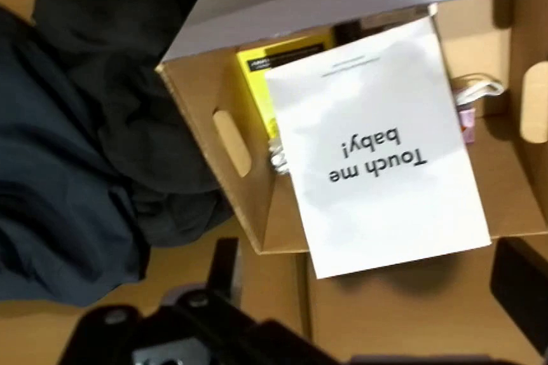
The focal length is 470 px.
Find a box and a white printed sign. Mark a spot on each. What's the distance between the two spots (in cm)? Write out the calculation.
Box: pixel (507, 30), depth ≈ 65.5 cm
White printed sign: pixel (380, 169), depth ≈ 62.5 cm
Gap across the image ≈ 27.0 cm
Depth gap = 65.5 - 62.5 = 3.0 cm
Distance = √(gap across the image² + depth gap²) = √(27.0² + 3.0²) = 27.2 cm
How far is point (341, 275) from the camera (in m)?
0.642
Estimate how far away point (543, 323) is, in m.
0.131
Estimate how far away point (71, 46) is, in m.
0.617
